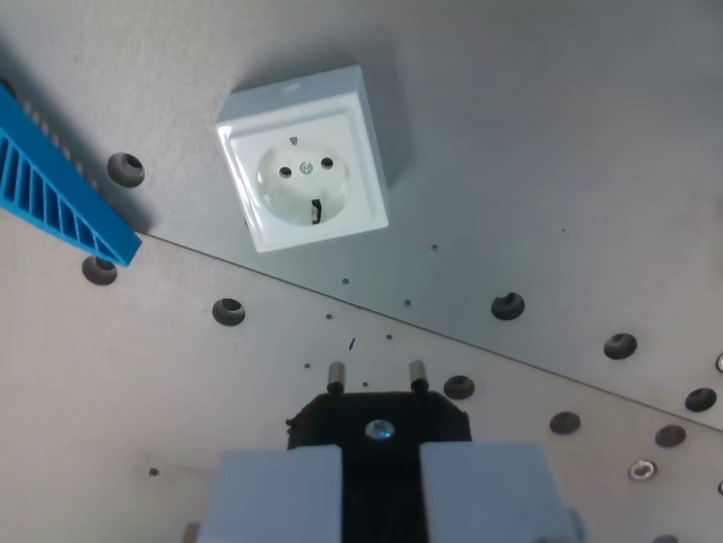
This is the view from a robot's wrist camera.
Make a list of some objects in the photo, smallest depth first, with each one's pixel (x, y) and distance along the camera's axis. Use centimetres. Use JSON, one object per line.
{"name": "white power socket", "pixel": [302, 154], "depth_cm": 29.9}
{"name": "blue plastic part", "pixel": [38, 184], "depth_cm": 32.2}

